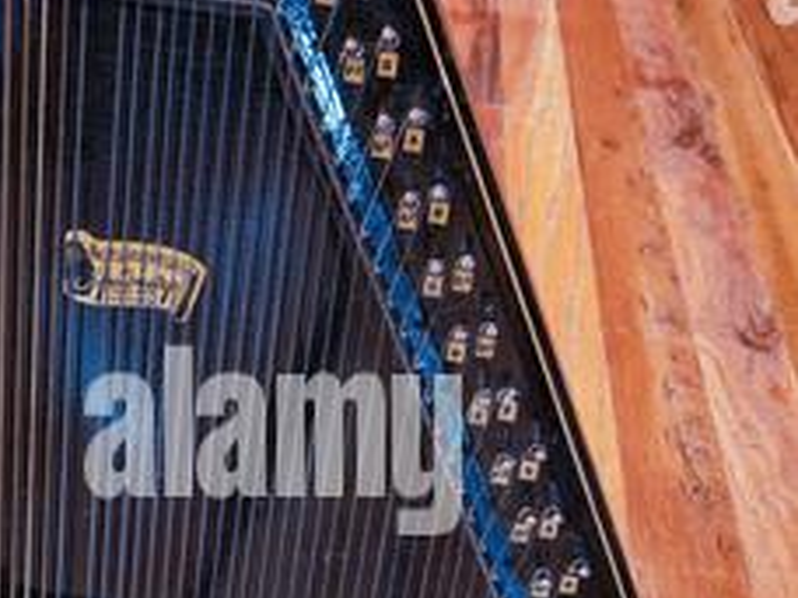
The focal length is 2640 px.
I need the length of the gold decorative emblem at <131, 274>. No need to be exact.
0.05 m

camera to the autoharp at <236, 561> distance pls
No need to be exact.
1.11 m

